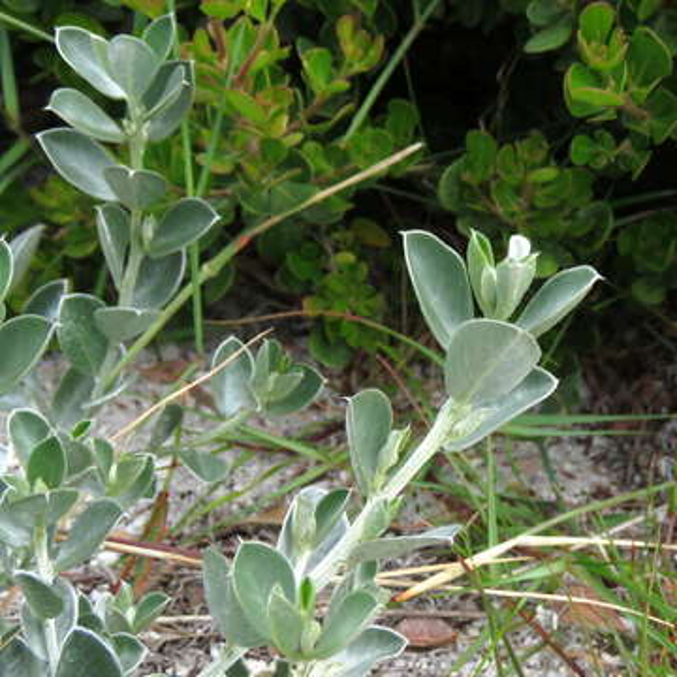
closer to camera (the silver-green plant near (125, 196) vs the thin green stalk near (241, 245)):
The silver-green plant
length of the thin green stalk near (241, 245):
0.13 metres
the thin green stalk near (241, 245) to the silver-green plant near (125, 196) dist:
0.12 metres
